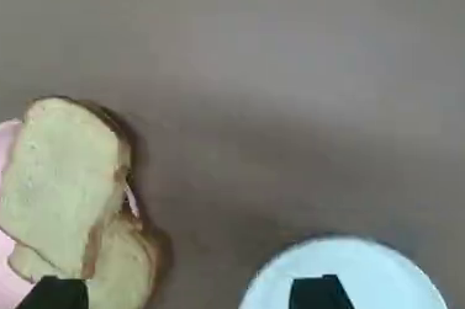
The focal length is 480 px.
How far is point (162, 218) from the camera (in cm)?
45.6
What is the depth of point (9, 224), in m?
0.434
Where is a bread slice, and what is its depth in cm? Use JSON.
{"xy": [68, 163], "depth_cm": 41.1}
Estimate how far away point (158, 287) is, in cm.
46.2
